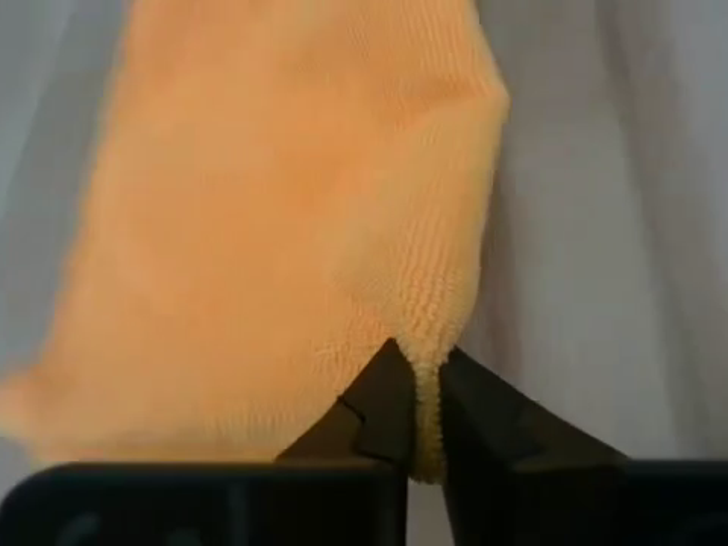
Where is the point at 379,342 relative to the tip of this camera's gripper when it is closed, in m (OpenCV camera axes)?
(-0.008, -0.003, 0.014)

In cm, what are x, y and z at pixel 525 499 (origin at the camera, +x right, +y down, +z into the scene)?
(1.8, 2.5, 5.3)

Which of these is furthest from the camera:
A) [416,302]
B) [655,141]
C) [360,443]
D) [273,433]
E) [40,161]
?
[40,161]

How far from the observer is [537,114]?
6.59 inches

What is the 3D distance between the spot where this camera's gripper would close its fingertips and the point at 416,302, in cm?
1.4

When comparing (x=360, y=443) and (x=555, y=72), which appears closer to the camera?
(x=360, y=443)

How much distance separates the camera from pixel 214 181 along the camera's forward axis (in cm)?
16.9

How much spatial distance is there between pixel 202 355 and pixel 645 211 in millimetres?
142

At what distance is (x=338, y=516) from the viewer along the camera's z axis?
3.6 centimetres

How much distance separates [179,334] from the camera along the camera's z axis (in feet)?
0.504

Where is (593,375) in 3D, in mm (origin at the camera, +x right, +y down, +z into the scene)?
(64, 28, 134)

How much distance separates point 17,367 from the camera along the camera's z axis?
0.169 metres

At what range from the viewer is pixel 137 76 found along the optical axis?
0.195 metres

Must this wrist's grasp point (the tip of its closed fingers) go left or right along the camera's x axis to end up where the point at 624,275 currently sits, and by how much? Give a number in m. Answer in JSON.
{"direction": "right", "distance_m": 0.064}

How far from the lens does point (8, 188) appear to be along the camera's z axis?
7.88 inches

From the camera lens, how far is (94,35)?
0.226 meters

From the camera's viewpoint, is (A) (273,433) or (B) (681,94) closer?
(A) (273,433)

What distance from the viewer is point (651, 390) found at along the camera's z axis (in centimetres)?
12.9

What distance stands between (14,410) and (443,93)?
165 millimetres

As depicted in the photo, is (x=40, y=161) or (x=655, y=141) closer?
(x=655, y=141)

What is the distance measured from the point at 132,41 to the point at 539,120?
16.4 cm

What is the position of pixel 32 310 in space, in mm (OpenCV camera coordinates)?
(-118, 13, 176)

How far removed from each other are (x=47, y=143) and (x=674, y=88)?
0.788 ft

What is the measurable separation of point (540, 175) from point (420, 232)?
0.202ft

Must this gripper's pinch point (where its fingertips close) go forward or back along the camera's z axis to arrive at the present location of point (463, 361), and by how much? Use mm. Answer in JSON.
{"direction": "back", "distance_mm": 18}

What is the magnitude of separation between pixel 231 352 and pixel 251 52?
109 millimetres

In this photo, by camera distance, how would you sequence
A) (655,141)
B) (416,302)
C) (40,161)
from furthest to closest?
(40,161) → (655,141) → (416,302)
